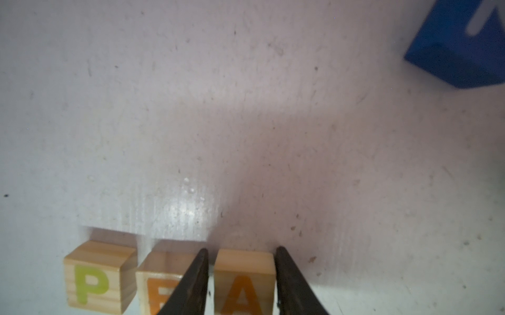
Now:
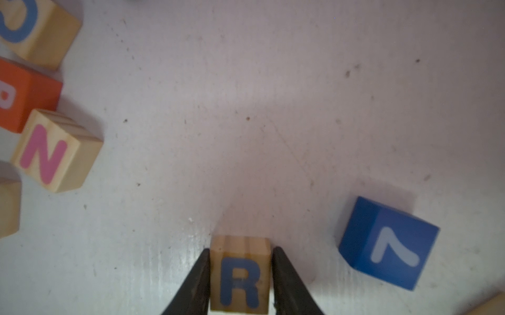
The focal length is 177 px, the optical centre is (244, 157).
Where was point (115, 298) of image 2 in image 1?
[117, 109]
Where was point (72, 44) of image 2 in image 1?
out of view
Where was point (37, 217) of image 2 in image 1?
out of view
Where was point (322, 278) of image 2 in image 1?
[375, 99]
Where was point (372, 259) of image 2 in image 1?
[470, 35]
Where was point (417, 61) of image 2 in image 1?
out of view
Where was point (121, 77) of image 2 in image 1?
out of view
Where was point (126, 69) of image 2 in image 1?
out of view
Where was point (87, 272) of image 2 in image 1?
[82, 71]
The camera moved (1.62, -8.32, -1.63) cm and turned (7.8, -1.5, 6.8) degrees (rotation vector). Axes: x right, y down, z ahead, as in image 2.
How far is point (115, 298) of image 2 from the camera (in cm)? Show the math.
Match in image 1: (117, 109)
Lens distortion: small, but non-square pixels can throw off triangulation
Depth ≈ 10.8 cm
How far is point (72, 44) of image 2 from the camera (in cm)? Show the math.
Match in image 1: out of view, so can't triangulate
Depth ≈ 9.8 cm
